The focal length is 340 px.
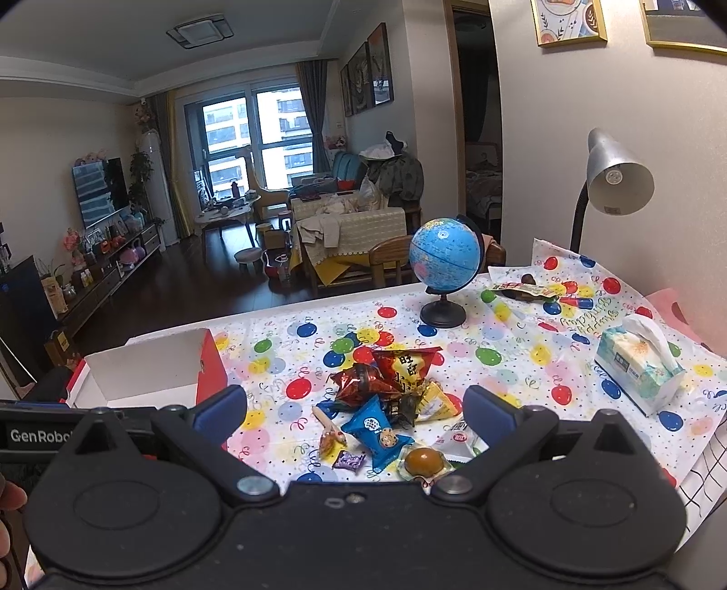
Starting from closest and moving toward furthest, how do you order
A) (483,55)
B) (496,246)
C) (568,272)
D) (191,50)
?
1. (568,272)
2. (496,246)
3. (191,50)
4. (483,55)

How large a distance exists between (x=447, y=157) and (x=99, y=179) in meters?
3.643

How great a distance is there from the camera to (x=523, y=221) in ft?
3.827

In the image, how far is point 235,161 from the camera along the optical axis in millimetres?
4450

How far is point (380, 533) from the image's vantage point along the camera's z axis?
1.78 inches

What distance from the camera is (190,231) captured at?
4.431 meters

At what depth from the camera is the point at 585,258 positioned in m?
0.662

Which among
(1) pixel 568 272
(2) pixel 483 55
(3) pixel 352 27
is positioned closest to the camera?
(1) pixel 568 272

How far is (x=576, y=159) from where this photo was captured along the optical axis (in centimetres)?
79.8

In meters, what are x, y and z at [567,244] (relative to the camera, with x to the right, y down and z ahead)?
(0.689, -0.212, 0.946)

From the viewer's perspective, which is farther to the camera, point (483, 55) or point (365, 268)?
point (483, 55)

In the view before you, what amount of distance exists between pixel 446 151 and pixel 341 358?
1980 millimetres

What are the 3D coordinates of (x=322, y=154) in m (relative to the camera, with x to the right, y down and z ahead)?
(-0.502, -2.259, 4.554)

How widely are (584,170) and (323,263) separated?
1.710 meters

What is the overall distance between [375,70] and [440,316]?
2.683 meters

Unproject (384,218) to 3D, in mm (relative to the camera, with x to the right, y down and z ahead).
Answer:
(170, -582, 2105)

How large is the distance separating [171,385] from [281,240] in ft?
8.888

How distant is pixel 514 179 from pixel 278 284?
6.711ft

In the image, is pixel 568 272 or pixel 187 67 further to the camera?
pixel 187 67

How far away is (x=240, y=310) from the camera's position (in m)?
2.404

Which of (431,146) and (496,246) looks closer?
(496,246)

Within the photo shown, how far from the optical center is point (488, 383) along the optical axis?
0.501m

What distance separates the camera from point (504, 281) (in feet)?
2.598
